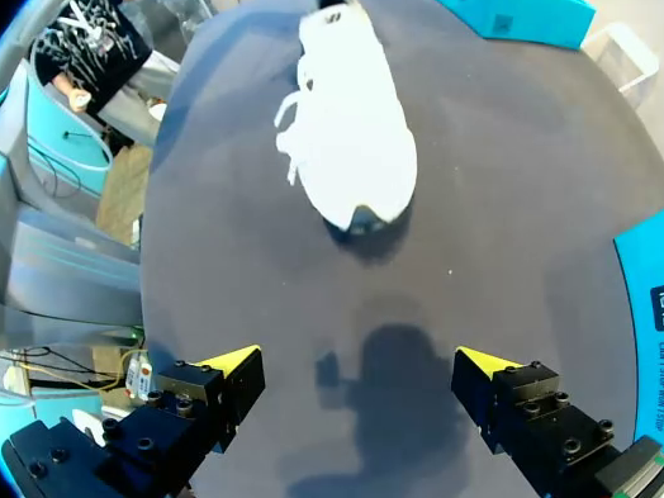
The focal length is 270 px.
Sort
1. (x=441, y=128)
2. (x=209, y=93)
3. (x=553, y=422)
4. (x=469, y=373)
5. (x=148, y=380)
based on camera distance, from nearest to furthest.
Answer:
(x=553, y=422) < (x=469, y=373) < (x=441, y=128) < (x=209, y=93) < (x=148, y=380)

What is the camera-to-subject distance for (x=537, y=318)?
205mm

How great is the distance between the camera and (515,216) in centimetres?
23.6

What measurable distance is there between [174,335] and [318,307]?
0.201 m

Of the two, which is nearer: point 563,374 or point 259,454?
point 563,374

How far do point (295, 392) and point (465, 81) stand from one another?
45.3 cm

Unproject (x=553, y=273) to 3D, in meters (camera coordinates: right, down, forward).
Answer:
(0.233, 0.025, 0.211)

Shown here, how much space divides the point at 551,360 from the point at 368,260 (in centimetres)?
22.8

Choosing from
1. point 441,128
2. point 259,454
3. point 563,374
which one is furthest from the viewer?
point 441,128

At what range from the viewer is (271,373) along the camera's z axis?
25.2cm

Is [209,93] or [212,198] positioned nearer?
[212,198]

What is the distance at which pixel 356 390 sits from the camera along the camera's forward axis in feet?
0.754

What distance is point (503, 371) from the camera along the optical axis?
0.072 metres

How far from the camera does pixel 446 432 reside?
19.8 centimetres

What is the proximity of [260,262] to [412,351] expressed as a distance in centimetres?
18.2

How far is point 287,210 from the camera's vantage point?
0.294 metres

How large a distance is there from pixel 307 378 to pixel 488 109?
0.393 meters

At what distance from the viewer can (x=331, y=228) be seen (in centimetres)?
27.7

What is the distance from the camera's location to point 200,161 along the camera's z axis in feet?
1.152

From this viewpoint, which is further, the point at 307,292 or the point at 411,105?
the point at 411,105

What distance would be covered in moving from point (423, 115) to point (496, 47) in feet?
0.854

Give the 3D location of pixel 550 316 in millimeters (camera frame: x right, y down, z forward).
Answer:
(224, 69, 201)

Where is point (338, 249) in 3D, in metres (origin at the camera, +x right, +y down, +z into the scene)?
(0.007, 0.000, 0.270)
